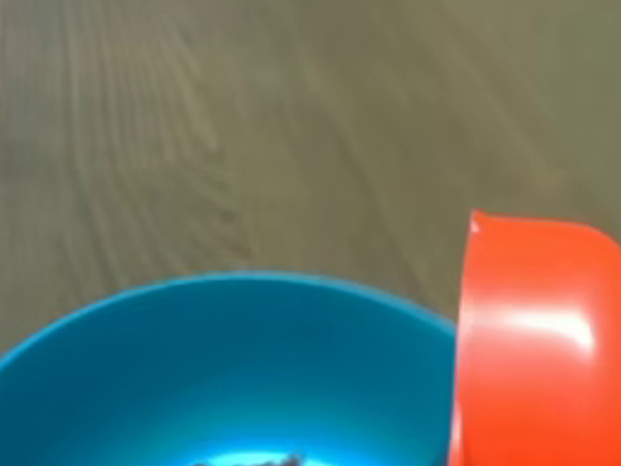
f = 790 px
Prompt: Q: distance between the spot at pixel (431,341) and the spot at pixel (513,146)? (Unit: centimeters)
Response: Around 37.3 cm, point to point.

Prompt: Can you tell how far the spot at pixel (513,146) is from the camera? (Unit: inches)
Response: Roughly 23.3 in from the viewpoint.

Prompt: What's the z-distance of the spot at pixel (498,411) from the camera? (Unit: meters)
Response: Roughly 0.106 m from the viewpoint.

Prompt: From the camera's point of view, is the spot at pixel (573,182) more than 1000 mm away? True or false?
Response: false

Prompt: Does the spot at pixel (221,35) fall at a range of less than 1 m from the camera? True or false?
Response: true

